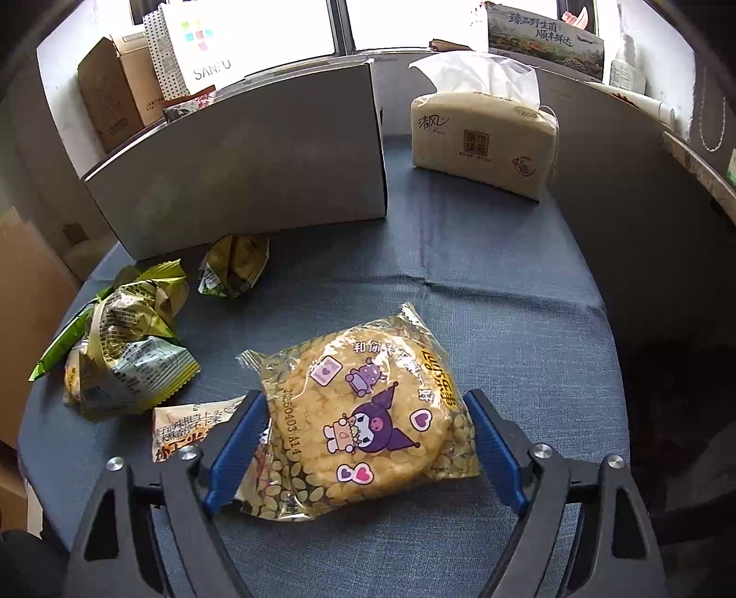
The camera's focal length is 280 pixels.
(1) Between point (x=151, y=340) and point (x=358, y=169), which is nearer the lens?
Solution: point (x=151, y=340)
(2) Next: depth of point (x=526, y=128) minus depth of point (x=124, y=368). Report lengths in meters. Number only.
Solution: 0.055
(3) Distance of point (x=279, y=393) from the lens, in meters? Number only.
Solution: 0.109
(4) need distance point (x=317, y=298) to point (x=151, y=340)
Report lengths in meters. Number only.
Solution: 0.105
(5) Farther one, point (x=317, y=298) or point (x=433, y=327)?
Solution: point (x=317, y=298)
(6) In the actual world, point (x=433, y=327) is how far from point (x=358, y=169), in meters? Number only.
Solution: 0.118
